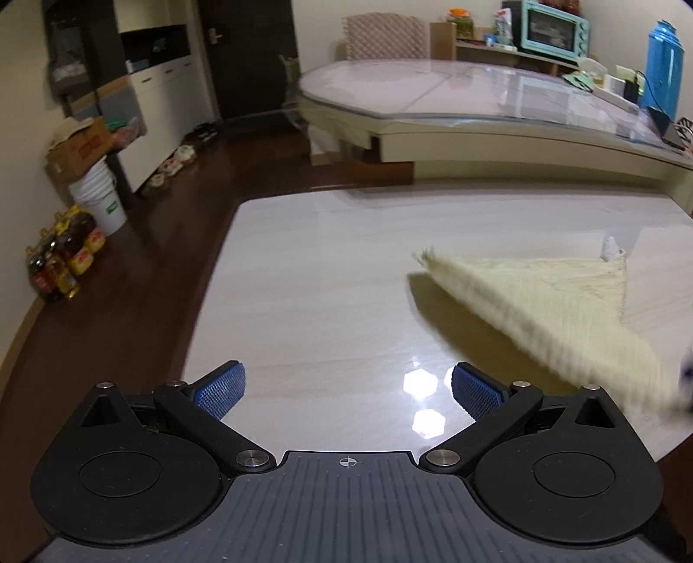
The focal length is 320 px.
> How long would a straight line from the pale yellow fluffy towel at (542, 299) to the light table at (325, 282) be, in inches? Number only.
7.2
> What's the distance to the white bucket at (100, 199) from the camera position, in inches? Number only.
57.6
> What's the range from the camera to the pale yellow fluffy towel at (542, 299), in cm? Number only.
21.9
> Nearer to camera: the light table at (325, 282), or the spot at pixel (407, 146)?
light table at (325, 282)
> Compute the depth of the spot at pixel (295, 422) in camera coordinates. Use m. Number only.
0.194
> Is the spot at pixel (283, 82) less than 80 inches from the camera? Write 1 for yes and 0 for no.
0
